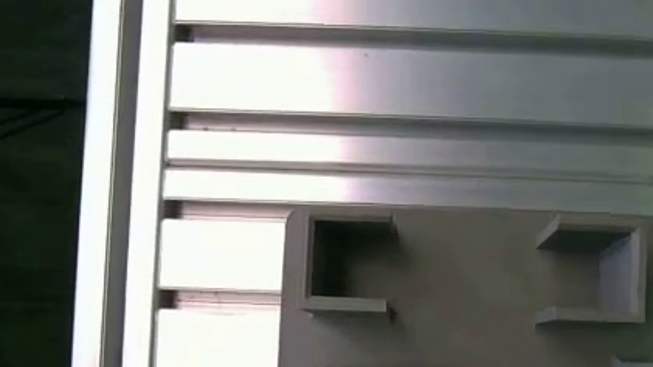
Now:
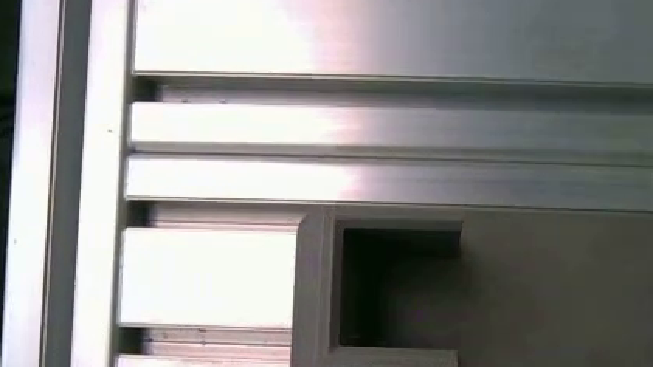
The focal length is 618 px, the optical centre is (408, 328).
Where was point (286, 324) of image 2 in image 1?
[277, 288]
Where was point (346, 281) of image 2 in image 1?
[317, 254]
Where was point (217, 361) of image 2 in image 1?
[229, 313]
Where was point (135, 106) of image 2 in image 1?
[171, 132]
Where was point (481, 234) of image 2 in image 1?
[408, 224]
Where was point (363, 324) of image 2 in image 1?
[330, 286]
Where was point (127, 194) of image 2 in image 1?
[165, 195]
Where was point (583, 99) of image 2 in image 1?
[487, 130]
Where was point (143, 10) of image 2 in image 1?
[176, 64]
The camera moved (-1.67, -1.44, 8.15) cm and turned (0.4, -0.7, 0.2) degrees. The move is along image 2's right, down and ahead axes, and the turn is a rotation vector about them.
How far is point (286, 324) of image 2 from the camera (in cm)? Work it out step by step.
Same point in image 1: (277, 288)
Lens distortion: small
Corrected for the turn = (277, 288) rotated by (-0.4, 0.7, -0.2) degrees = (285, 293)
Parallax in y = 293 - 324 = -31 px
Pixels from centre = 293 - 328 = -35 px
Depth = (focal length × move down - pixels from centre × move ahead) / parallax = (618 × (-1.44) - (-35) × 8.15) / (-31) = (-889.92 - (-285.25)) / (-31) = -604.67 / (-31) = 19.5 cm
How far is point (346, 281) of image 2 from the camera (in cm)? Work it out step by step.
Same point in image 1: (317, 254)
Lens distortion: small
Corrected for the turn = (317, 254) rotated by (-0.4, 0.7, -0.2) degrees = (325, 259)
Parallax in y = 259 - 281 = -22 px
Pixels from centre = 259 - 328 = -69 px
Depth = (focal length × move down - pixels from centre × move ahead) / parallax = (618 × (-1.44) - (-69) × 8.15) / (-22) = (-889.92 - (-562.35)) / (-22) = -327.57 / (-22) = 14.9 cm
